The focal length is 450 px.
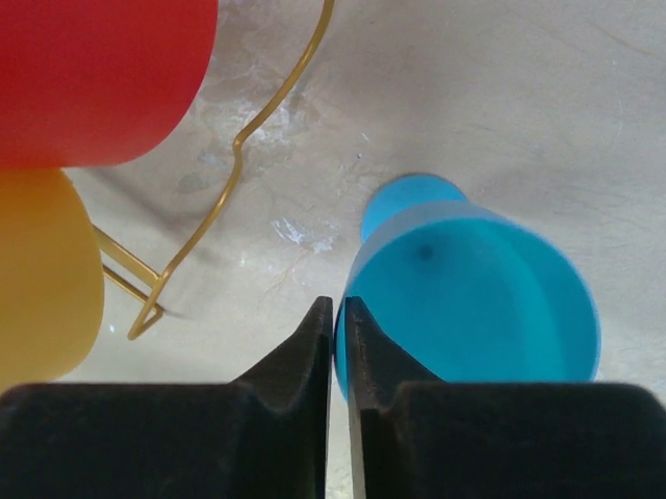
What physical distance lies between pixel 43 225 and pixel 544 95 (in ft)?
0.846

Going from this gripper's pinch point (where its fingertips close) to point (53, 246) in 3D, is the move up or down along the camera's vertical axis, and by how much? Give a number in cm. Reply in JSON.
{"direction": "up", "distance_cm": 1.8}

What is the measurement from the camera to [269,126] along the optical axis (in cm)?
29.9

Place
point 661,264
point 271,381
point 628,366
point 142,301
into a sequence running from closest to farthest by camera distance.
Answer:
point 271,381 → point 661,264 → point 628,366 → point 142,301

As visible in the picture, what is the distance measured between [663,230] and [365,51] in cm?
21.1

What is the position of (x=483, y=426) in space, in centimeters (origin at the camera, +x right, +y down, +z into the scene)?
(1.1, 1.3, 3.2)

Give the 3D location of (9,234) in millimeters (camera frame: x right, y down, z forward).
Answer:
(-79, -4, 111)

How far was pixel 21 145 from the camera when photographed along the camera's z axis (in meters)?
0.093

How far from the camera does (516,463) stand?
30mm

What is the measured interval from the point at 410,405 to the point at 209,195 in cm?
30.5

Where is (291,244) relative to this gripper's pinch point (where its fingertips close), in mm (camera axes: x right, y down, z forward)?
(-31, -21, 171)

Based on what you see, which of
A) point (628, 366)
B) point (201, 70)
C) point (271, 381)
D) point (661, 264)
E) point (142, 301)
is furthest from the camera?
point (142, 301)

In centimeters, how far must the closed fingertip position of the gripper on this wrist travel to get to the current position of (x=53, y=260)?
8.2

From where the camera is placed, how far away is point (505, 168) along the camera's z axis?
27.7 cm

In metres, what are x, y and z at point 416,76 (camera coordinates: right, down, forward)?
(0.050, -0.104, 0.271)

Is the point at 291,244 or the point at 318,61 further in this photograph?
the point at 291,244

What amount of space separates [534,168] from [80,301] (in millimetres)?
251

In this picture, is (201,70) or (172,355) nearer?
(201,70)

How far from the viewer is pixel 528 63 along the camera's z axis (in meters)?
0.257

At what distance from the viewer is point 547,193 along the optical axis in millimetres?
276

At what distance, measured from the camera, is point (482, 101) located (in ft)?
0.879

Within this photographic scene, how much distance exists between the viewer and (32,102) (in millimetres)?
85

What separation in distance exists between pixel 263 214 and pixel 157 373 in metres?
0.175

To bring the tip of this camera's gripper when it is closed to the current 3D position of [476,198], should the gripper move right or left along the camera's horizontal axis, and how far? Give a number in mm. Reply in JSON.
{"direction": "right", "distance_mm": 89}

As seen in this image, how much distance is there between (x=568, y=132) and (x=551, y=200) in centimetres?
4.1

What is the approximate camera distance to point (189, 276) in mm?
345

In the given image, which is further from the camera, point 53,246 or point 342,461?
point 342,461
